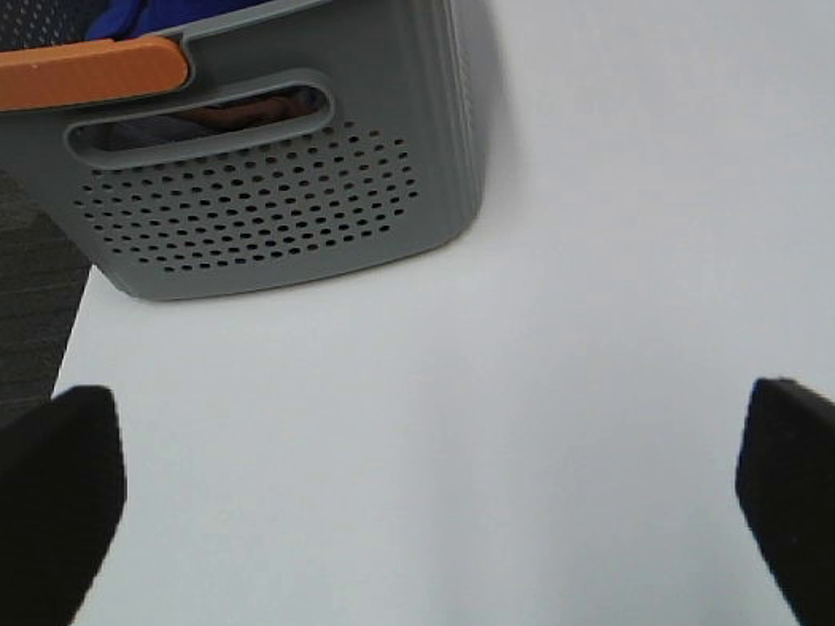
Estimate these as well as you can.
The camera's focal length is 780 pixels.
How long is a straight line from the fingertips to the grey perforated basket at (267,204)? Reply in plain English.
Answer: The gap from the gripper tips to the grey perforated basket at (267,204) is around 29.3 centimetres.
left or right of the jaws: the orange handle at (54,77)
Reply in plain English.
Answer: To bring the tool in line with the orange handle at (54,77), nudge it left.
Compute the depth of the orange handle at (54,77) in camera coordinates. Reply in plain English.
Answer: From where the picture was taken, the orange handle at (54,77) is about 31.2 centimetres away.
